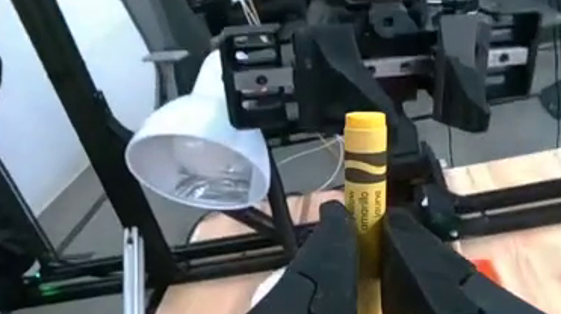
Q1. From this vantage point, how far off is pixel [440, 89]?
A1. 25.4 centimeters.

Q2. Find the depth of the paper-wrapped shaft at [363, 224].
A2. 9.6 centimeters.

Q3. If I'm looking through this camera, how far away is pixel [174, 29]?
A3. 283.4 centimeters.

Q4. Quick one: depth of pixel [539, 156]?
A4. 73.9 centimeters.

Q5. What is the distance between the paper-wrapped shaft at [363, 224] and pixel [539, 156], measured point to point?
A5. 75.4 centimeters.

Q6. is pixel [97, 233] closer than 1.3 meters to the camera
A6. No.

